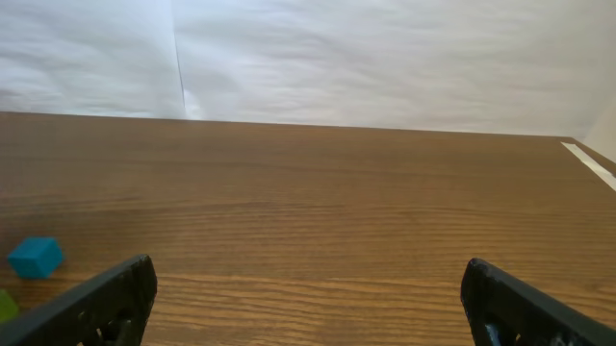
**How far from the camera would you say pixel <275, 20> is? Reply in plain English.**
In this image, the depth of pixel <275, 20> is roughly 53.6 cm.

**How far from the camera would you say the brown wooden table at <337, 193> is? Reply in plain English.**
In this image, the depth of the brown wooden table at <337, 193> is roughly 44.4 cm.

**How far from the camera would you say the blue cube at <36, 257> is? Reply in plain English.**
In this image, the depth of the blue cube at <36, 257> is roughly 28.9 cm.

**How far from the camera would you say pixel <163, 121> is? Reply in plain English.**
In this image, the depth of pixel <163, 121> is roughly 62.0 cm.

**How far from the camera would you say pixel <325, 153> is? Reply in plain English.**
In this image, the depth of pixel <325, 153> is roughly 54.3 cm.

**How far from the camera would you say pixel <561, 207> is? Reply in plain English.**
In this image, the depth of pixel <561, 207> is roughly 44.6 cm.

